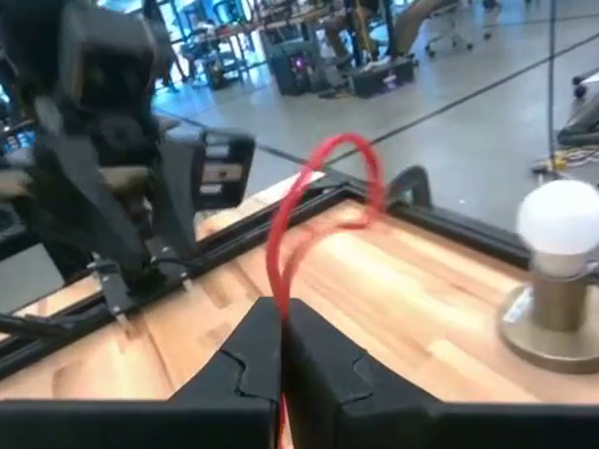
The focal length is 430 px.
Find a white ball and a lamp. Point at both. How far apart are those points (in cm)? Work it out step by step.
White ball: pixel (567, 217), depth ≈ 31.0 cm
Lamp: pixel (567, 323), depth ≈ 35.9 cm
Difference across the image ≈ 9.5 cm
Depth difference = 35.9 − 31.0 = 4.9 cm
Straight-line distance = √(difference across the image² + depth difference²) = √(9.5² + 4.9²) = 10.7 cm
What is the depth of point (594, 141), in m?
2.19
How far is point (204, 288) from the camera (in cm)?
63.8
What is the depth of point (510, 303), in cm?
40.7
